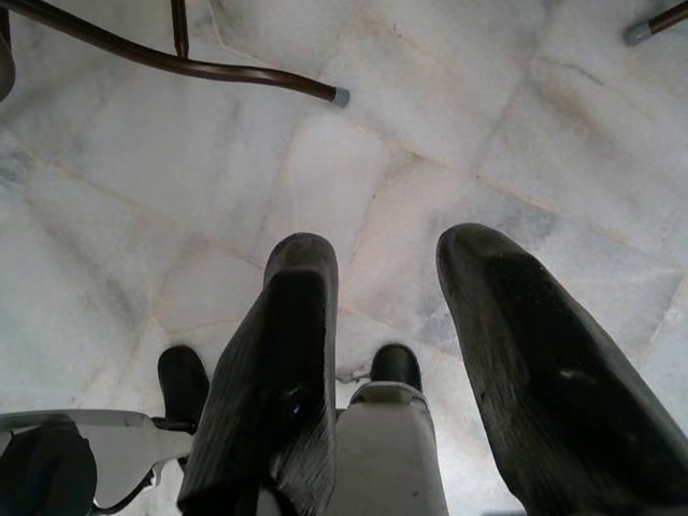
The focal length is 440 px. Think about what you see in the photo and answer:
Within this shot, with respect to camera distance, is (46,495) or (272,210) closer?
(46,495)

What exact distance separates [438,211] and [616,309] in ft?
0.92

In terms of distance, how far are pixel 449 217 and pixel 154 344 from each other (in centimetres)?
48.3

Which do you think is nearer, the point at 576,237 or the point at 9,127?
the point at 576,237

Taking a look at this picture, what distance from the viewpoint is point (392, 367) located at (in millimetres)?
595

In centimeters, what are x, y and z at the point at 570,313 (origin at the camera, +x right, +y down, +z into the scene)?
(3.3, 0.9, 6.4)

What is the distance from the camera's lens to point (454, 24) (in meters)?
0.65

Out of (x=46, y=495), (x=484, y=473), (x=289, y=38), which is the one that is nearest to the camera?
(x=46, y=495)

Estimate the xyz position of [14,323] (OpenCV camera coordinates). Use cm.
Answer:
(-52.9, 11.3, 69.1)

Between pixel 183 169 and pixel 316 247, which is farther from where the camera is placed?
pixel 183 169

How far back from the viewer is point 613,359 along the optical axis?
0.200 ft

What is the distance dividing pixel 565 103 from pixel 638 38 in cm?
13.1

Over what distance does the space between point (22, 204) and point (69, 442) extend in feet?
1.74

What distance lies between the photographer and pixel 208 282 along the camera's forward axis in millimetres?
658

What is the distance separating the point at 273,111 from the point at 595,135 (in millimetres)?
470

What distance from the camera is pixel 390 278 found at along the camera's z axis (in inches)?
24.76

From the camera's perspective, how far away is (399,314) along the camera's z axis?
0.62 metres

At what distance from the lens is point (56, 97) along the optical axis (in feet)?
2.37

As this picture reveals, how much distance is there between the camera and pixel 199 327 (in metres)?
0.66

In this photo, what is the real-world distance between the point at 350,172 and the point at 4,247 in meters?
0.58

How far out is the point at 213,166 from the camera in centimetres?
67.1

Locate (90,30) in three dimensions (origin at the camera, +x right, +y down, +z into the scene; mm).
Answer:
(-270, -235, 458)

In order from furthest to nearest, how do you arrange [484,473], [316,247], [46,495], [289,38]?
[289,38] → [484,473] → [46,495] → [316,247]
